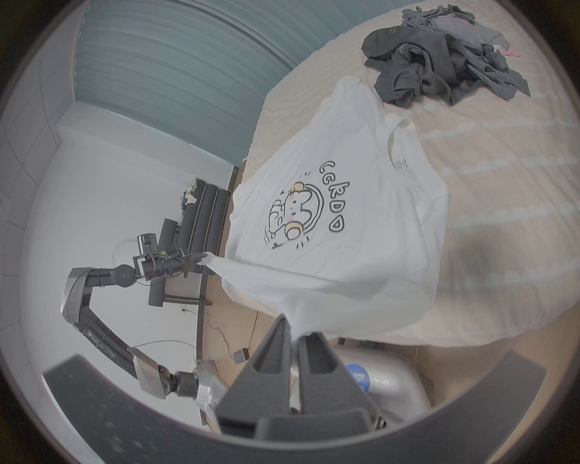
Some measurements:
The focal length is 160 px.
the spot at (x=355, y=127) distance from viewpoint ... 1.0 ft
true distance the spot at (x=173, y=110) to the spot at (x=399, y=173) ... 7.4 ft
depth to the spot at (x=160, y=284) ... 4.3 ft
sensor-to-spot at (x=323, y=224) distance ... 1.0 ft
